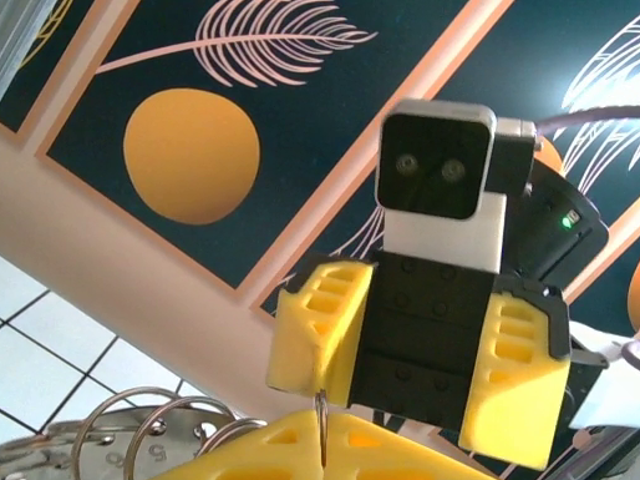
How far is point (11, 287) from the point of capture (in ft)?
1.842

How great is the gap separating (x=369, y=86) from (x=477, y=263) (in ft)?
1.539

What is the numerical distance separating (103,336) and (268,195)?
0.901ft

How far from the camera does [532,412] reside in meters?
0.135

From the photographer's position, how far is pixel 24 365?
1.585 feet

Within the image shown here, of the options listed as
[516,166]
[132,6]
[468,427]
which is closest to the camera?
[468,427]

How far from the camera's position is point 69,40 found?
0.604 m

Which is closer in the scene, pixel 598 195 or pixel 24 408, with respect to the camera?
pixel 24 408

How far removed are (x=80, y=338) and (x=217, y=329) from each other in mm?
196

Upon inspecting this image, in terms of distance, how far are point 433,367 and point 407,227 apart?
2.35 inches

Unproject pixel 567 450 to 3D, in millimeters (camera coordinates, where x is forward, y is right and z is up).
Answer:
(784, 401, -341)

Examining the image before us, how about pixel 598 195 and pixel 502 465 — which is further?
pixel 502 465

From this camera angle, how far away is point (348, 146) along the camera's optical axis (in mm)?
648

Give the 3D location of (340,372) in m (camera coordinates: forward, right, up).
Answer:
(0.168, 0.007, -0.045)

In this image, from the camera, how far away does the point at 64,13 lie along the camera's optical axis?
59.5 cm

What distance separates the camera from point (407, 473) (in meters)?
0.070

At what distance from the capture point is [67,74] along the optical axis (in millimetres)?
615

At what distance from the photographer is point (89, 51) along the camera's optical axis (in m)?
0.609

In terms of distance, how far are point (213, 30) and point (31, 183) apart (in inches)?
12.41

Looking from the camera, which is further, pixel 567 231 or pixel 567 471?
pixel 567 471

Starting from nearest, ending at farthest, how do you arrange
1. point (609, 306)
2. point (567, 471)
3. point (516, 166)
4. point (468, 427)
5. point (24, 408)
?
point (468, 427), point (516, 166), point (24, 408), point (609, 306), point (567, 471)

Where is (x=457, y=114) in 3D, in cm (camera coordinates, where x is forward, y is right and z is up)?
(18.8, 5.2, 4.7)

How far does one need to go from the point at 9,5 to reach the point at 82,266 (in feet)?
1.074
